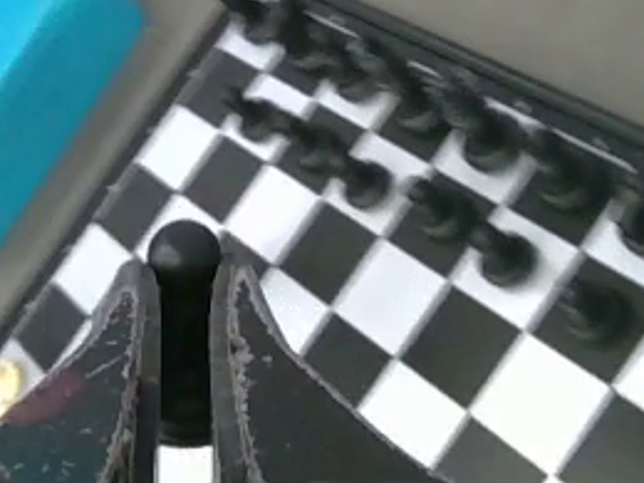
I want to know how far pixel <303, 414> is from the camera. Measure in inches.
Roughly 3.6 inches
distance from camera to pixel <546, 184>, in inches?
Roughly 14.4 inches
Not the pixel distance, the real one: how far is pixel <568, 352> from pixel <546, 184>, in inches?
Roughly 2.4 inches
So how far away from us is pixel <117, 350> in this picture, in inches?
Roughly 4.2 inches
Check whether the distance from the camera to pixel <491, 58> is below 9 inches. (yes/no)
No
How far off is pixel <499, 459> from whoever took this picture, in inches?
Roughly 13.7 inches
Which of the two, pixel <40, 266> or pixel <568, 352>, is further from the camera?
Pixel <40, 266>
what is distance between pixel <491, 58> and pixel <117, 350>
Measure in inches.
Roughly 13.0 inches
